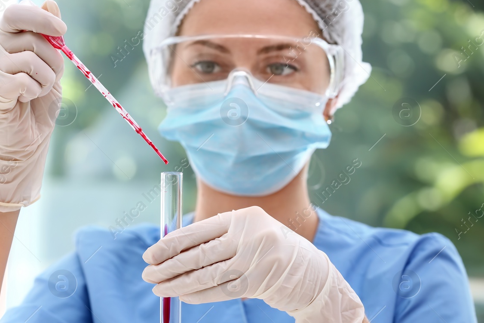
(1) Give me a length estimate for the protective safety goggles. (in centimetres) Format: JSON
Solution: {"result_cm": 18.2}
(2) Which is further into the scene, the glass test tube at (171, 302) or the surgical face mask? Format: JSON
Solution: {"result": "surgical face mask"}
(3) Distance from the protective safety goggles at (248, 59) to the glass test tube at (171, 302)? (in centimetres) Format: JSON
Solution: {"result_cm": 25.5}
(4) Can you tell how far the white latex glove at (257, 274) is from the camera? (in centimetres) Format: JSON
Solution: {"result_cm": 50.3}
